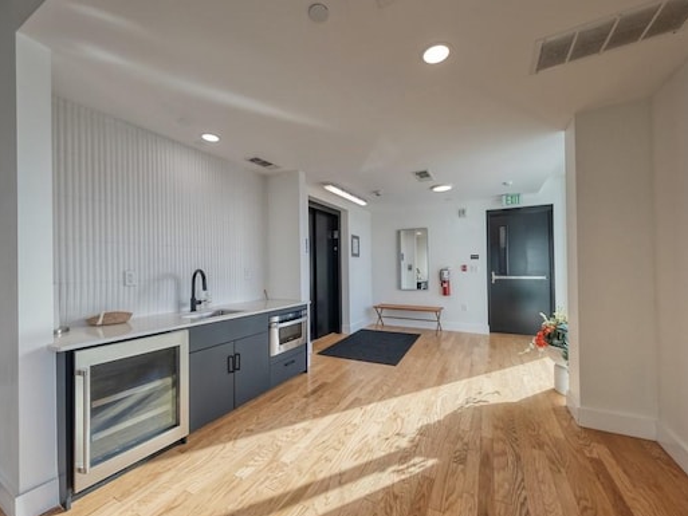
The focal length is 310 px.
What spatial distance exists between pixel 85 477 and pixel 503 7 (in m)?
3.04

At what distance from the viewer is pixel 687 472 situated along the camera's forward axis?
1.73m

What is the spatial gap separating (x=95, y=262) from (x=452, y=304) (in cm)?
521

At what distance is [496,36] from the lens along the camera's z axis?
154cm

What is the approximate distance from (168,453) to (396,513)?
1.48 metres

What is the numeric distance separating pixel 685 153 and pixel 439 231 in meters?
4.02

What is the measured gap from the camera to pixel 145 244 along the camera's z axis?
8.40ft

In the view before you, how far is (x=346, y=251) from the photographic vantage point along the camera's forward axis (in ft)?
17.8

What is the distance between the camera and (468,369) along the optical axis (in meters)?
3.56

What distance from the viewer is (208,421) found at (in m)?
2.28

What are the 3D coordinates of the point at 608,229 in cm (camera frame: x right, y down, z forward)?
(189, -20, 223)

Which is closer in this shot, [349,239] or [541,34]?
[541,34]

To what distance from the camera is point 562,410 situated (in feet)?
8.24

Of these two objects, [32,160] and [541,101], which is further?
[541,101]

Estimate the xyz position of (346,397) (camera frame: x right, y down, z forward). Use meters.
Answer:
(0.02, 1.29, 2.81)

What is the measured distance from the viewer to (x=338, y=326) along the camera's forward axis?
5.48m

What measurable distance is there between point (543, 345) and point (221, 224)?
344 centimetres

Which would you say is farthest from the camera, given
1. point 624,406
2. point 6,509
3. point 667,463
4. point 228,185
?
point 228,185

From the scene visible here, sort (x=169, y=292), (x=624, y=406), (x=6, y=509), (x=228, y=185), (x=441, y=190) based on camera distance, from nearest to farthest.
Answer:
(x=6, y=509)
(x=624, y=406)
(x=169, y=292)
(x=228, y=185)
(x=441, y=190)

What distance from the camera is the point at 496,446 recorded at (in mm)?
2027

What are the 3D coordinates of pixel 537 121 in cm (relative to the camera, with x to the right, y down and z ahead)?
(152, -107, 246)

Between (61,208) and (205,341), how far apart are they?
131cm

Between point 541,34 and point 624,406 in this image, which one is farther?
point 624,406
